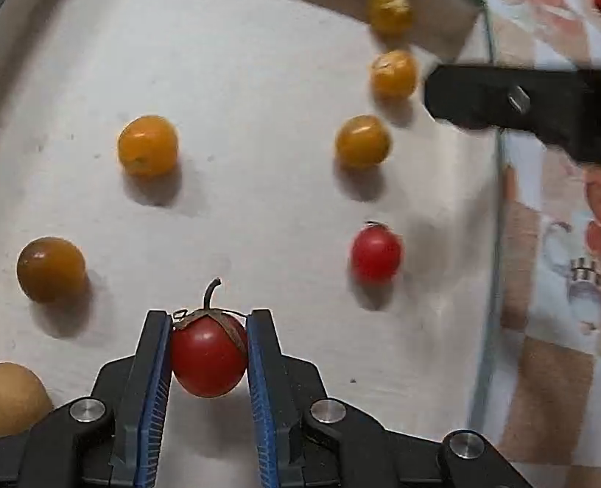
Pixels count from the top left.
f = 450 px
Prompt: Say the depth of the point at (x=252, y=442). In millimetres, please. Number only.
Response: 150

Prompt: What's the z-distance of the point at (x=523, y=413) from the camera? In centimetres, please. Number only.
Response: 19.7

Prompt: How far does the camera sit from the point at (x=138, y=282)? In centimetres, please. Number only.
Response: 15.0

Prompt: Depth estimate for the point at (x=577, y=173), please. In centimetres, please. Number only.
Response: 23.9

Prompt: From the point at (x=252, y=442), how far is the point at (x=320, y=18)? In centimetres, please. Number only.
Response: 18.8

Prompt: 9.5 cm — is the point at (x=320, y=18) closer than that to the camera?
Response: no

